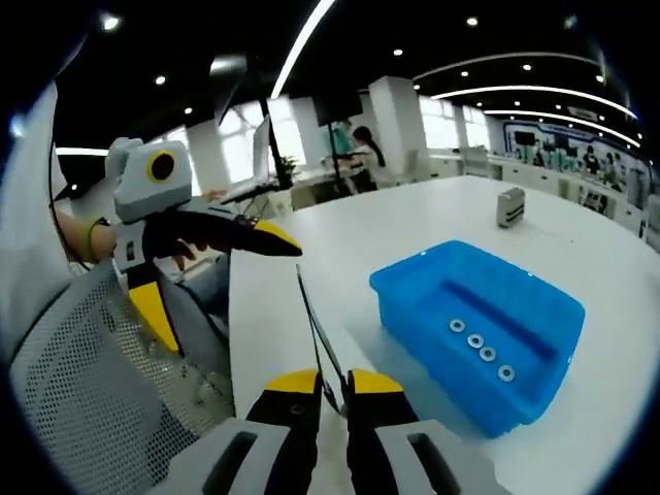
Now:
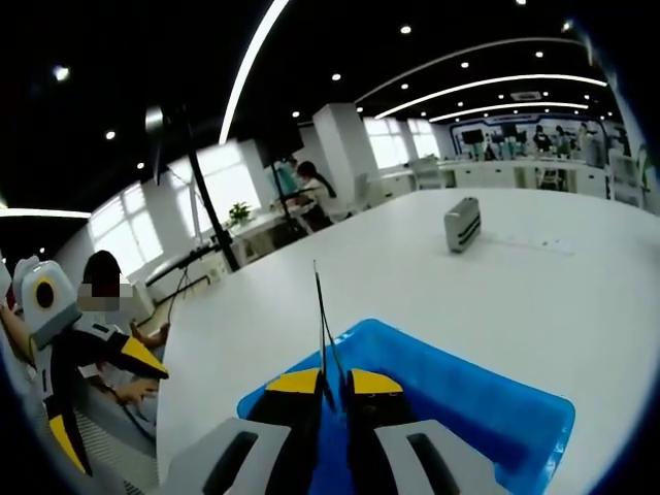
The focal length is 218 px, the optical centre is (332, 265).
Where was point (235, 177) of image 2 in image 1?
[284, 132]
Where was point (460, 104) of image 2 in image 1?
[517, 103]
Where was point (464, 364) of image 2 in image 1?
[519, 270]
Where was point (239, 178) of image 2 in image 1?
[288, 133]
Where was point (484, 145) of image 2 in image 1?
[534, 150]
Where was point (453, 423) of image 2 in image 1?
[507, 321]
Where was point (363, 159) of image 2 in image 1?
[415, 135]
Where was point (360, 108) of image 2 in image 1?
[417, 86]
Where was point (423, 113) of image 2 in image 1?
[479, 104]
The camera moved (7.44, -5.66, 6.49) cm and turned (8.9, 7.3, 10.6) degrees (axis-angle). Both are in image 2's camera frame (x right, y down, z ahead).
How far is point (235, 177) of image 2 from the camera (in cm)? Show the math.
Same point in image 1: (284, 132)
Lens distortion: too large to triangulate
Depth by eye ≈ 382.9 cm
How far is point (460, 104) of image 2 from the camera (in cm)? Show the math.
Same point in image 1: (517, 103)
Lens distortion: too large to triangulate
Depth by eye ≈ 391.8 cm
